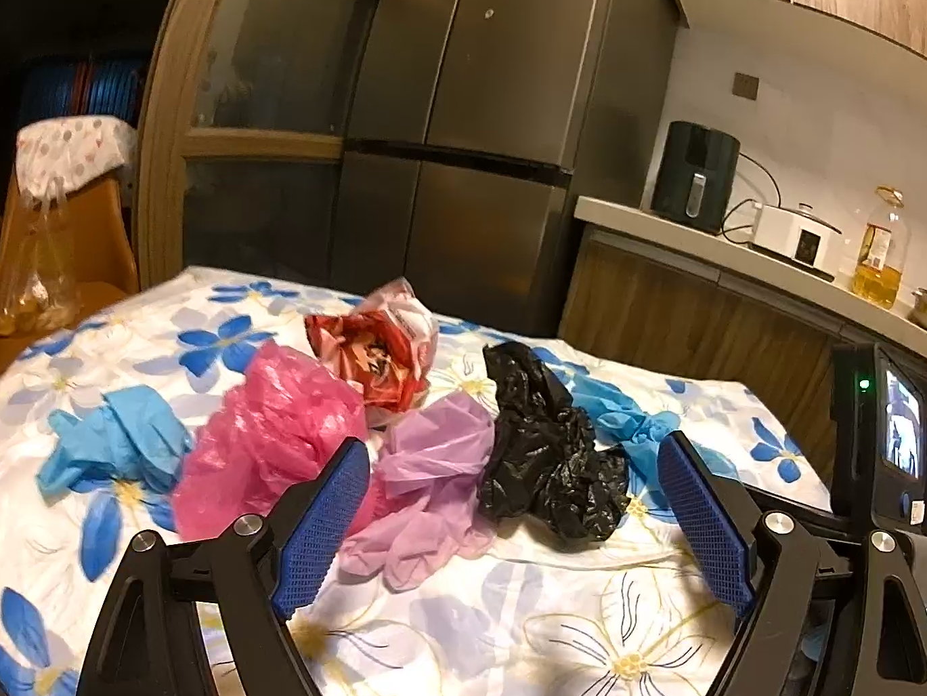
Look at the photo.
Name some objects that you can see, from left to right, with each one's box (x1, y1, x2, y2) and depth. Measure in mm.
1. pink plastic bag: [172, 341, 367, 540]; 137 mm
2. red plastic bag: [305, 278, 439, 413]; 250 mm
3. purple plastic bag: [339, 391, 494, 591]; 178 mm
4. black plastic bag: [479, 342, 628, 540]; 192 mm
5. black air fryer: [651, 121, 740, 234]; 981 mm

